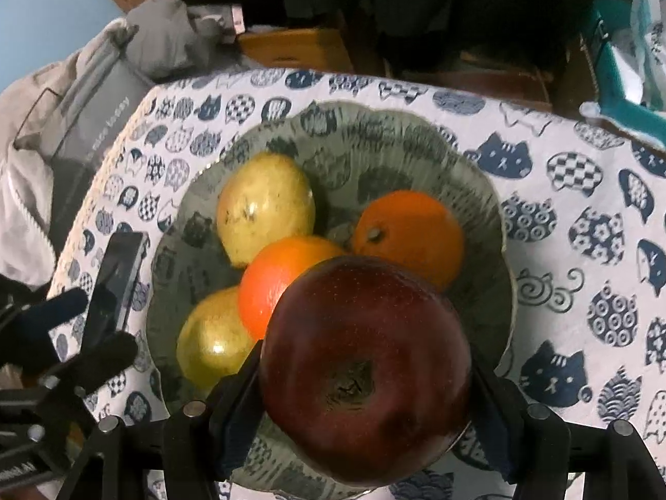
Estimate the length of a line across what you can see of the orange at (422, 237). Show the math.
Physical size ≈ 5.5 cm
Endpoints: (363, 211), (463, 255)
Size in pixels = √((463 - 363)² + (255 - 211)²) = 109 px
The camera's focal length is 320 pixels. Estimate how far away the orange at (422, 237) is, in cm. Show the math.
Depth = focal length · physical size / size in pixels = 320 · 5.5 / 109 = 16.1 cm
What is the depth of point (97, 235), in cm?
30.2
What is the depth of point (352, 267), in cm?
9.5
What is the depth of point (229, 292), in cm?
17.8
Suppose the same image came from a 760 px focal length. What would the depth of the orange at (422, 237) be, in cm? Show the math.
Depth = focal length · physical size / size in pixels = 760 · 5.5 / 109 = 38.3 cm
